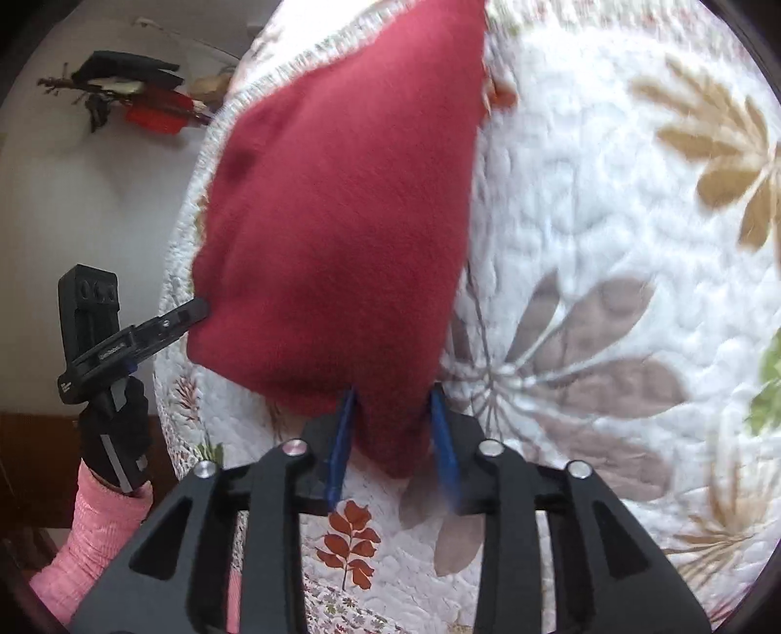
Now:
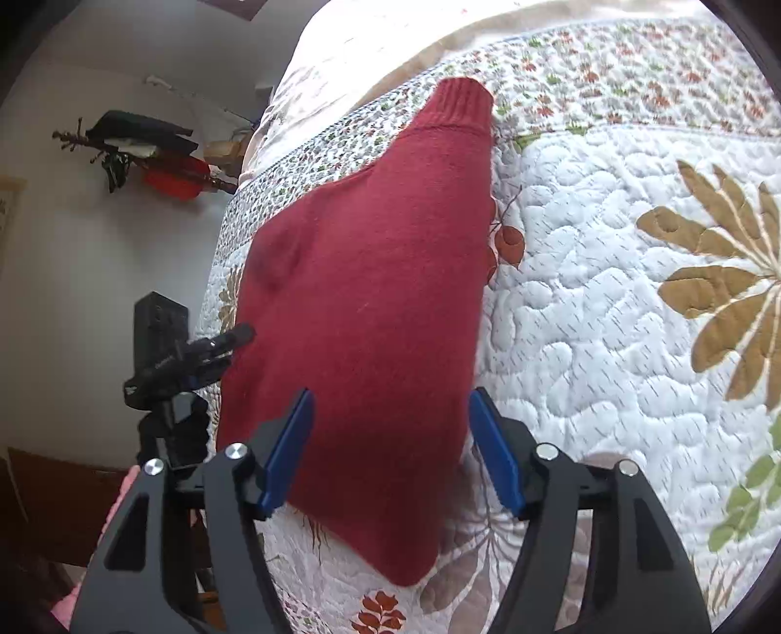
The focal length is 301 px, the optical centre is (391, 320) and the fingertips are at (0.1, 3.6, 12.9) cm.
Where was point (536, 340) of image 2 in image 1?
[534, 166]
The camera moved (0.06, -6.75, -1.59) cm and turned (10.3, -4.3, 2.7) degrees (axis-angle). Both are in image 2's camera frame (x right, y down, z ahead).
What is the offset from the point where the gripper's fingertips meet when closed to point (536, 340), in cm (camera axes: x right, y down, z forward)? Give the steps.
Same point in image 1: (534, 166)
Lens distortion: too large to triangulate
Estimated depth ~ 14.5 cm
Right of the camera ~ 7.6 cm
Down from the camera ~ 1.0 cm
From the fingertips = (right, down, depth) - fingertips = (7.6, 1.0, 14.5) - (0.1, 3.6, 12.9) = (7.5, -2.6, 1.6) cm
If I closed now, would that point be between the fingertips? no
